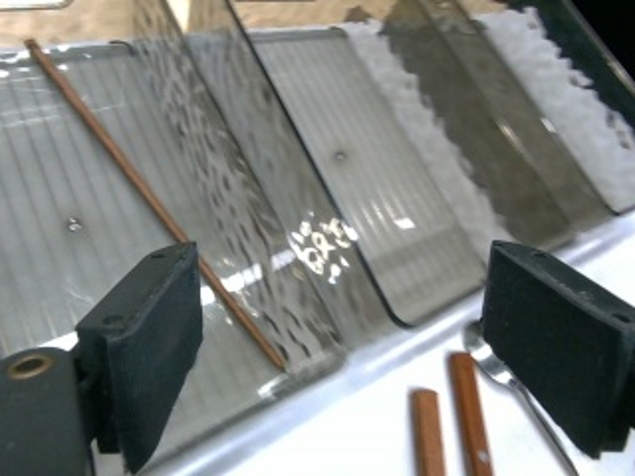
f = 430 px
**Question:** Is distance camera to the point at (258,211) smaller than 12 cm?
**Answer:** No

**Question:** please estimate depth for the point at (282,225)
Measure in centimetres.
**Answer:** 19.6 cm

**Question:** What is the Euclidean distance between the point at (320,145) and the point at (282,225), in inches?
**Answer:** 5.6 in

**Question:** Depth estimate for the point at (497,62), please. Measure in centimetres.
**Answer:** 32.9 cm

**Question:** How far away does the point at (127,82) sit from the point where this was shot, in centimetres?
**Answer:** 28.5 cm

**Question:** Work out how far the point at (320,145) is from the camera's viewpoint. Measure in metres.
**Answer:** 0.323 m

